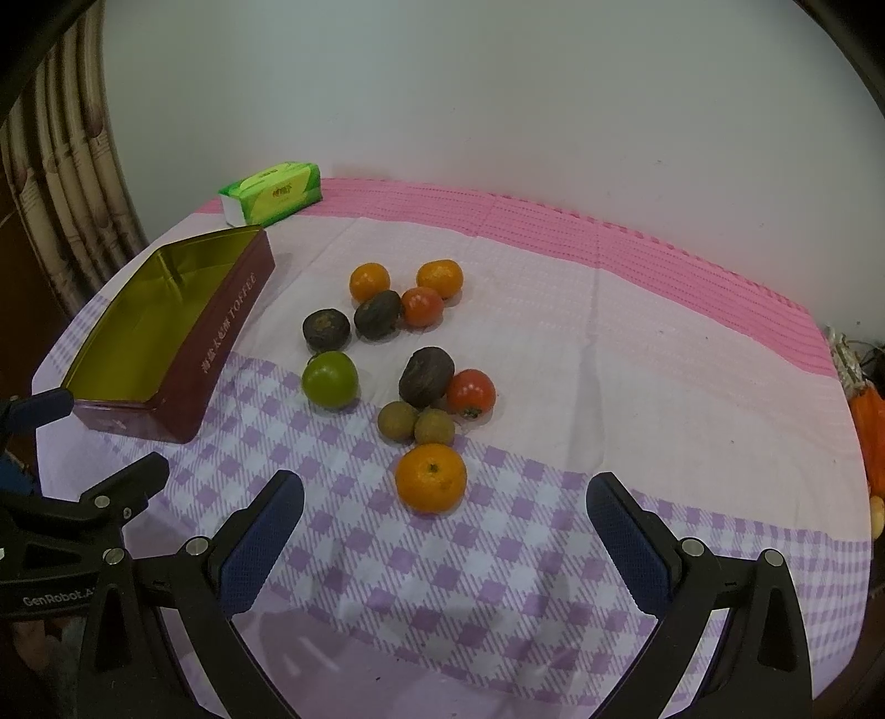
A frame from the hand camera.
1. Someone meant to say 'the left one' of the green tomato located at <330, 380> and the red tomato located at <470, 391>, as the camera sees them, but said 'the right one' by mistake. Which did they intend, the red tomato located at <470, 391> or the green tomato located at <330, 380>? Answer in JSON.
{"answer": "the green tomato"}
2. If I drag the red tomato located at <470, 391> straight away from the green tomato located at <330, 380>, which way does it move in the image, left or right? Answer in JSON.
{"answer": "right"}
